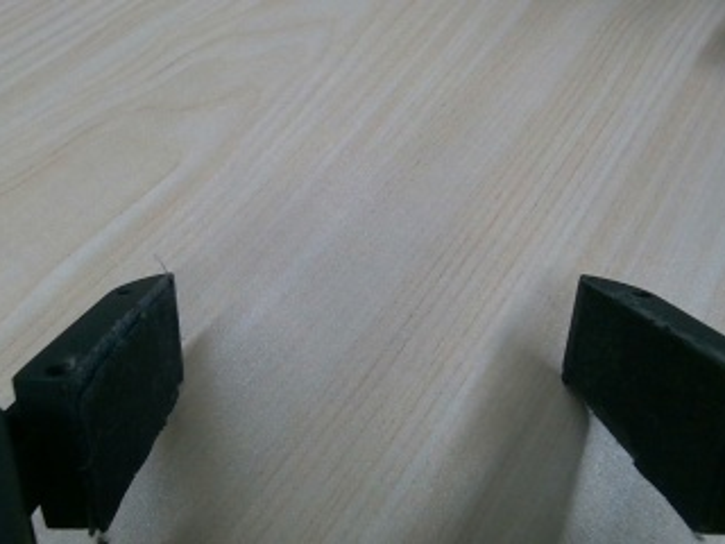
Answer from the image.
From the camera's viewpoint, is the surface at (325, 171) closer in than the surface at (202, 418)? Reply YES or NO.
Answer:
NO
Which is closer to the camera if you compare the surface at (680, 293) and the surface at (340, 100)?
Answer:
the surface at (680, 293)
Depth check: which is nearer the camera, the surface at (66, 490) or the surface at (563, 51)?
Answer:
the surface at (66, 490)
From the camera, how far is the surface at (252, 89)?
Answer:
14.2 centimetres
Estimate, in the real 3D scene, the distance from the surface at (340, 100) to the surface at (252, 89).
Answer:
2.6 centimetres
